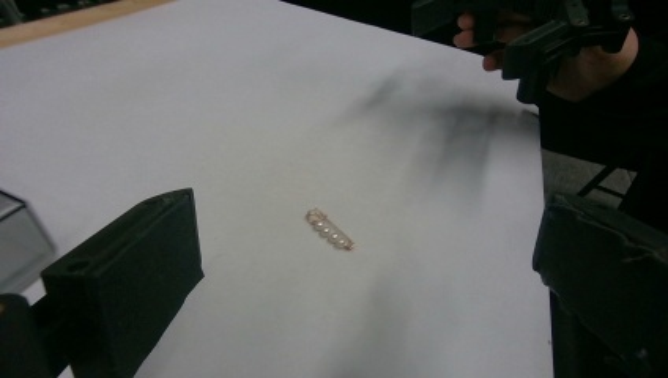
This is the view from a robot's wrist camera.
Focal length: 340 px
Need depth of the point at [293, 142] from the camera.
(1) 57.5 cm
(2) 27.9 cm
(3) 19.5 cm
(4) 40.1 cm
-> 2
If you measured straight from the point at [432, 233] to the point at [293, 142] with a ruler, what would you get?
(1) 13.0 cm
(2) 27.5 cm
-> 1
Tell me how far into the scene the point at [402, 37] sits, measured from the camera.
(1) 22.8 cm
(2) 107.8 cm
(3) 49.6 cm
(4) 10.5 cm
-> 3
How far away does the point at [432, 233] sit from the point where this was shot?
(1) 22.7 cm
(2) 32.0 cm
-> 1
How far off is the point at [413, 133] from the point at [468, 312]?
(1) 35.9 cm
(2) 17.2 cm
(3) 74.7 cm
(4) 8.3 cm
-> 2
